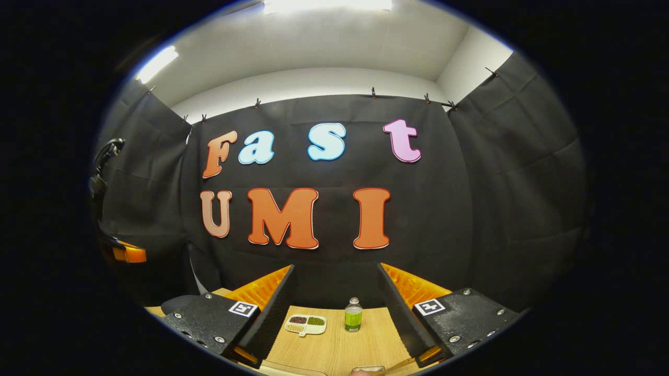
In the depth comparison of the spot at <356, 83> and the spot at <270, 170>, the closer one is the spot at <270, 170>.
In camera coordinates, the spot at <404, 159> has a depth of 0.743 meters.
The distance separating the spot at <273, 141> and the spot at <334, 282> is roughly 0.844 meters.
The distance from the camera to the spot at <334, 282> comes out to 0.671 meters.
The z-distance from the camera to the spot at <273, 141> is 0.774 meters.
